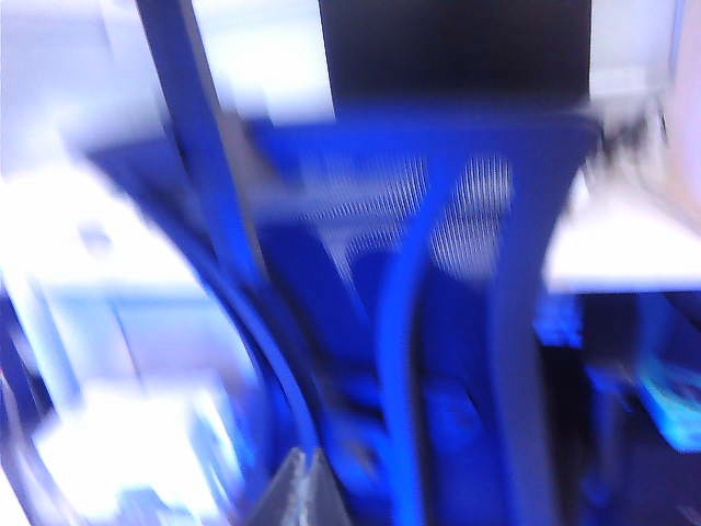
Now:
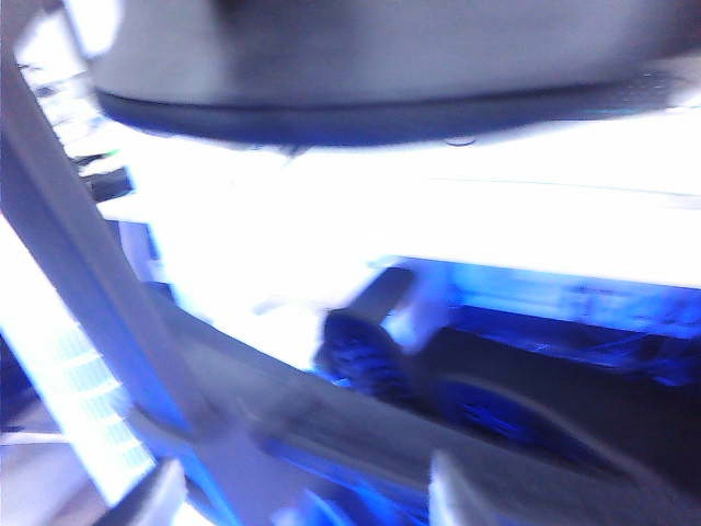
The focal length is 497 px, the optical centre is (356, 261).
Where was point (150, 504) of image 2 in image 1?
on the gripper
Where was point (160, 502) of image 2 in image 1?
on the gripper
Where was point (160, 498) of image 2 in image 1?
on the gripper
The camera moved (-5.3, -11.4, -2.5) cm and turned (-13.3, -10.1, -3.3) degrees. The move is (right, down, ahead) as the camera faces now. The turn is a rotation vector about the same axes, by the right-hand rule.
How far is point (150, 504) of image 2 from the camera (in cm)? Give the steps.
In image 1: it moves with the camera, so can't triangulate
Depth by eye ≈ 8.1 cm
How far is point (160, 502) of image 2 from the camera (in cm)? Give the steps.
In image 1: it moves with the camera, so can't triangulate
Depth by eye ≈ 8.4 cm
